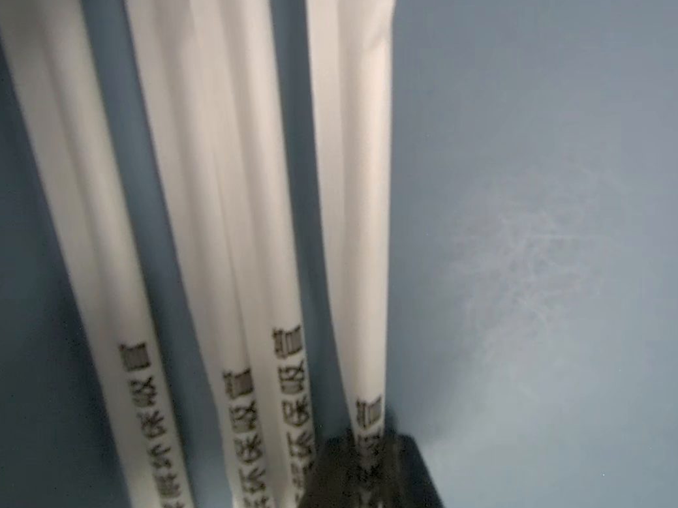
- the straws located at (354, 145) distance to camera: 73 millimetres.
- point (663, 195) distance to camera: 81 millimetres.
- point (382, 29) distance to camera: 67 millimetres.
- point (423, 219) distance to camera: 82 millimetres.
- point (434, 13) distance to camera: 69 millimetres.
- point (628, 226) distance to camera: 83 millimetres.
